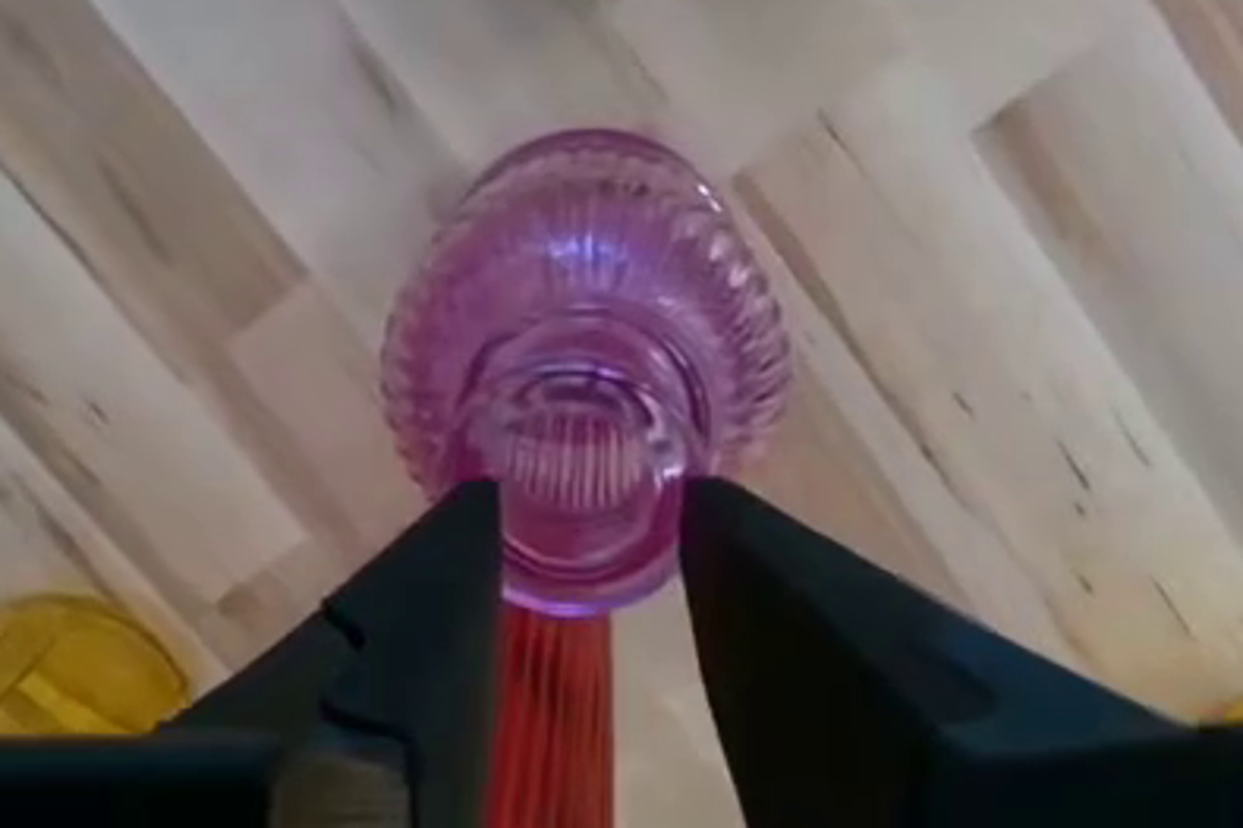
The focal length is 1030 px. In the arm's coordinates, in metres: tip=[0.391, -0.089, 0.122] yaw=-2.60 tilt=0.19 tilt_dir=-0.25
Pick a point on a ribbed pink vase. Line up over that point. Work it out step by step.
Ribbed pink vase: pixel (586, 369)
Where the gripper would land: (621, 476)
Offset right in the image ≈ -0.005 m
Offset up in the image ≈ 0.011 m
Image right, in the arm's axes = (cos(yaw), sin(yaw)) = (cos(-2.60), sin(-2.60)) = (-0.857, -0.516)
Image up, in the arm's axes = (-sin(yaw), cos(yaw)) = (0.516, -0.857)
Move = offset right × image right + offset up × image up = -0.005 × (-0.857, -0.516) + 0.011 × (0.516, -0.857) = (0.010, -0.007) m
New position = tip + move = (0.391, -0.089) + (0.010, -0.007) = (0.401, -0.096) m
Length of the move = √(0.010² + (-0.007)²) = 0.012 m
Lined up before the move (within 0.02 m)? 0.012 < 0.02, so yes
